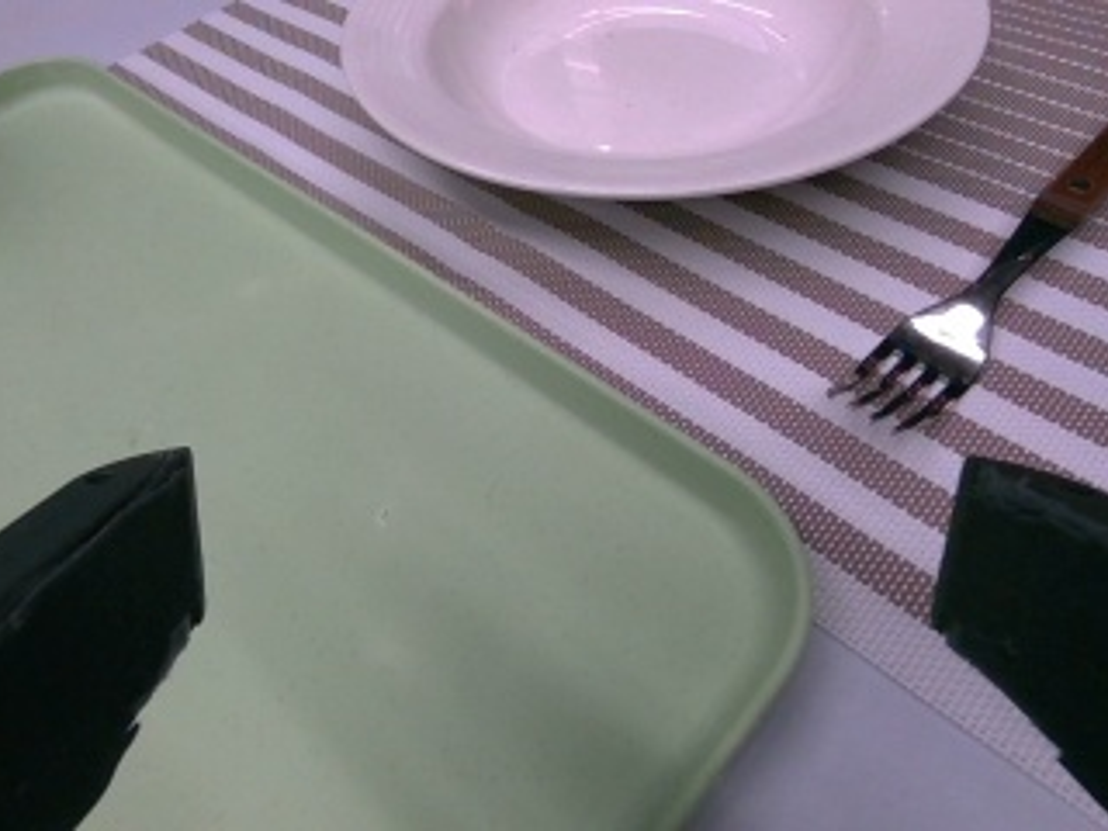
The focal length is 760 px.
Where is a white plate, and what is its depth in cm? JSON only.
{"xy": [621, 98], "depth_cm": 27.2}
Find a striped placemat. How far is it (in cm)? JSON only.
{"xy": [715, 302], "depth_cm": 21.9}
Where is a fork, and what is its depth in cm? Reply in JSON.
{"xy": [933, 354], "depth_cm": 19.8}
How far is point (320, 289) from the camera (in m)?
0.236
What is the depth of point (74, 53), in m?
0.356
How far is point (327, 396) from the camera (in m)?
0.211
